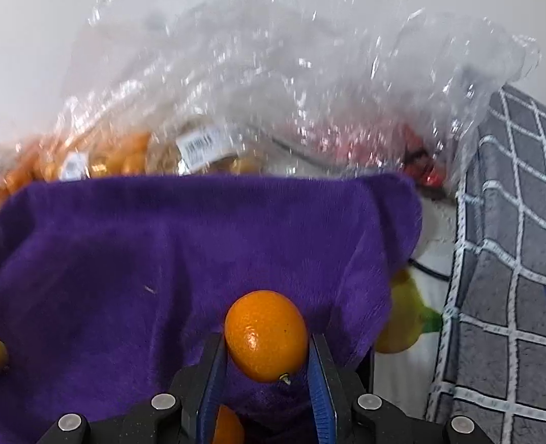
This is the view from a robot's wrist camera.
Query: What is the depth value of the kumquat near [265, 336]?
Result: It's 10.3 cm away.
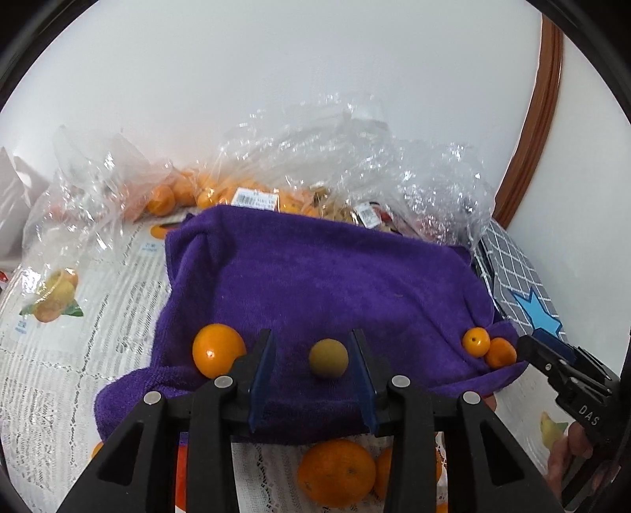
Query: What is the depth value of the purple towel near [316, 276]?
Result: It's 24.1 cm away.
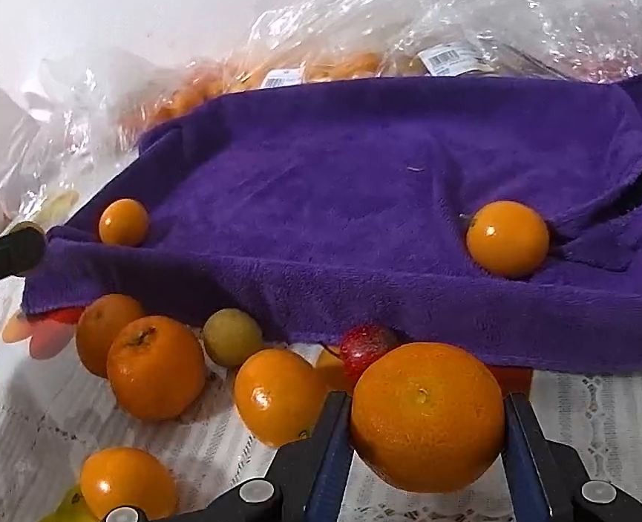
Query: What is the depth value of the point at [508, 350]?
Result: It's 14.3 cm away.
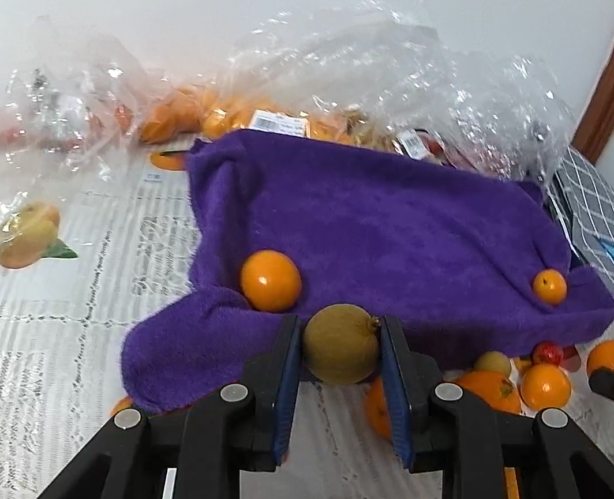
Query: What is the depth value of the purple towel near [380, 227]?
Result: It's 29.1 cm away.
